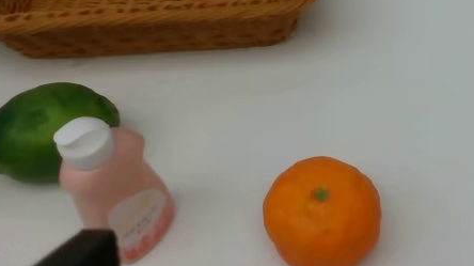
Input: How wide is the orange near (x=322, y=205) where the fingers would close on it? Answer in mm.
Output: 70 millimeters or so.
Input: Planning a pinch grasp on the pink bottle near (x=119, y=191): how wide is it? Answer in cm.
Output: It's about 4.5 centimeters across.
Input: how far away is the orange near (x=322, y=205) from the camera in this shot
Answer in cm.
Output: 37.8 centimeters from the camera.
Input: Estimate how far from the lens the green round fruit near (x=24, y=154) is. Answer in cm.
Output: Estimated at 42.6 centimeters.
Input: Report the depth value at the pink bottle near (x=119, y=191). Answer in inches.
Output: Maybe 14.8 inches.
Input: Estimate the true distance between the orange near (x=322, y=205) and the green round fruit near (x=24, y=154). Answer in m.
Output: roughly 0.202 meters
